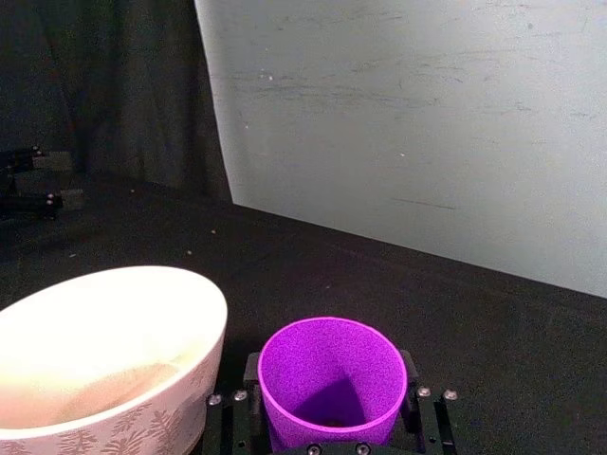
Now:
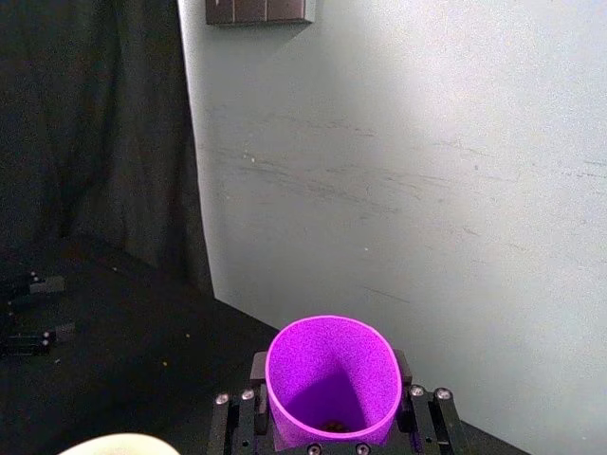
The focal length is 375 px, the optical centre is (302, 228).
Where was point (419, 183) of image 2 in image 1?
[460, 62]
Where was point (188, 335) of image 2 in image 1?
[213, 231]
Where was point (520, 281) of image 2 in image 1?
[588, 156]
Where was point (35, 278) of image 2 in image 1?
[38, 151]
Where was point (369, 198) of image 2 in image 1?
[402, 93]
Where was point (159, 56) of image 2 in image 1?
out of view
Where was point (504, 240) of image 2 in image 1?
[566, 110]
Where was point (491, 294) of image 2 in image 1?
[553, 180]
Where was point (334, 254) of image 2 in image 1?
[366, 168]
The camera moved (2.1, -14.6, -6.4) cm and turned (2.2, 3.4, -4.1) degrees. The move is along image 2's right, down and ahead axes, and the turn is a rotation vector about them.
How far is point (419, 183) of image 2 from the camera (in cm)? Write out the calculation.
In image 1: (460, 62)
Lens distortion: small
Without the rotation = (460, 62) rotated by (-2.2, -3.4, 4.1) degrees = (443, 93)
Shift in y = 93 − 183 = -90 px
Pixels from centre = 93 − 228 = -135 px
Depth = (focal length × move down − pixels from centre × move ahead) ÷ shift = (375 × (-14.6) − (-135) × (-6.4)) ÷ (-90) = (-5475 − 864) ÷ (-90) = -6339 ÷ (-90) = 70.4 cm
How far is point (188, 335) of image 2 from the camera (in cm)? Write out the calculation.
In image 1: (213, 231)
Lens distortion: small
Without the rotation = (213, 231) rotated by (-2.2, -3.4, 4.1) degrees = (189, 238)
Shift in y = 238 − 335 = -97 px
Pixels from centre = 238 − 228 = 10 px
Depth = (focal length × move down − pixels from centre × move ahead) ÷ shift = (375 × (-14.6) − 10 × (-6.4)) ÷ (-97) = (-5475 − (-64)) ÷ (-97) = -5411 ÷ (-97) = 55.8 cm
